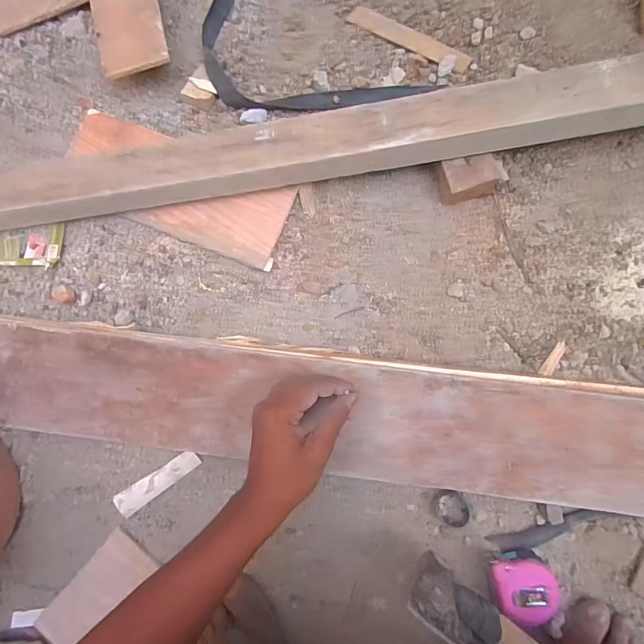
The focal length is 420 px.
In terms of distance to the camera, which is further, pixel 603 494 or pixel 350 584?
pixel 350 584

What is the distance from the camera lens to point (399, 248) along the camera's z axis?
0.51m

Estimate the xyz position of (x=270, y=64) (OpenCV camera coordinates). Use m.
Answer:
(-0.066, -0.329, 0.540)

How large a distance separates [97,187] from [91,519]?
0.39 m

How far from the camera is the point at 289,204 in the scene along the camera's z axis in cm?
50.6

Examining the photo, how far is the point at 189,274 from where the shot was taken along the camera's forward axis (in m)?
0.52

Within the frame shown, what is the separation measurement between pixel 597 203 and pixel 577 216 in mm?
28

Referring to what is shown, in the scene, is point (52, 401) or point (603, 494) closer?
point (603, 494)

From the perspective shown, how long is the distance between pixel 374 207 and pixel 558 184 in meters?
0.22

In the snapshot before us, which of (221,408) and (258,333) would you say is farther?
(258,333)

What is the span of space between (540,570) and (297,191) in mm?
496

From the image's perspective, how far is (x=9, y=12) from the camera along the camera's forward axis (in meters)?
0.57

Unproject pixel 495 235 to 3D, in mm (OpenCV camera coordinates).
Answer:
(205, -102, 500)

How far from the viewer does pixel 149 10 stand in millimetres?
518

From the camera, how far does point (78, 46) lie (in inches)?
22.16

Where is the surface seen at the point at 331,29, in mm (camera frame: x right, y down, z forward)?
(12, -376, 544)

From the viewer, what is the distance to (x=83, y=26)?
0.56 m

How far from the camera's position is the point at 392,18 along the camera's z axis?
53.4 centimetres

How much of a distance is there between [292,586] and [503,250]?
1.486ft

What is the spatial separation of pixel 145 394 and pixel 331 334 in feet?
0.72

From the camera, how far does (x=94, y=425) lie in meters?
0.48
